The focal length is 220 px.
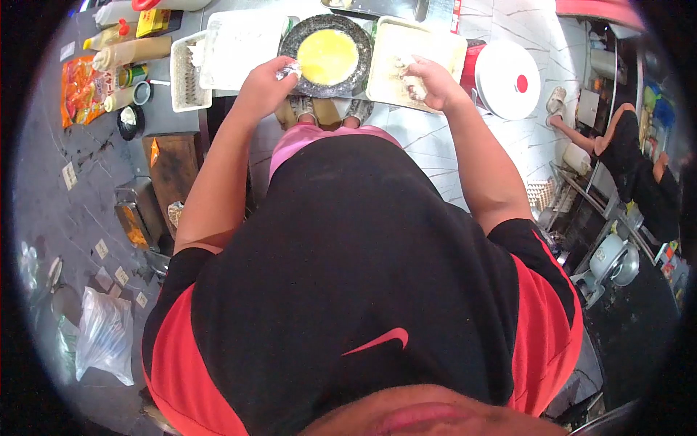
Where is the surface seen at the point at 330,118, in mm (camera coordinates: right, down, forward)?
(-160, -603, 1333)

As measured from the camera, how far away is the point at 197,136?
544 millimetres

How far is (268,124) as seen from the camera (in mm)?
1321

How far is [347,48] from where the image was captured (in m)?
0.417

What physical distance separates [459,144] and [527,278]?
0.309m

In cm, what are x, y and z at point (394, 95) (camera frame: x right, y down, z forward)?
(9.4, -28.0, 47.7)

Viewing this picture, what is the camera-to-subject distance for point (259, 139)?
4.476 ft

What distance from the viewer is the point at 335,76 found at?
46.2cm

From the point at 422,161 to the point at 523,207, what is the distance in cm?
133.0

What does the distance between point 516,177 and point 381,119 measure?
1.142 metres

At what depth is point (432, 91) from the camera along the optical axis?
395 mm

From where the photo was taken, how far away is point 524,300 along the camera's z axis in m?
0.142

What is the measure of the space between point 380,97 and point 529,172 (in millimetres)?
1898

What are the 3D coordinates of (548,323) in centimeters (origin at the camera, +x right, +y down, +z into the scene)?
(16.8, 9.7, 11.9)

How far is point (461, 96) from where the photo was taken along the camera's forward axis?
0.355m

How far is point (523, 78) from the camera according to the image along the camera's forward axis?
1.424 feet

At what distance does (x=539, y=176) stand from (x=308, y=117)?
6.859 ft
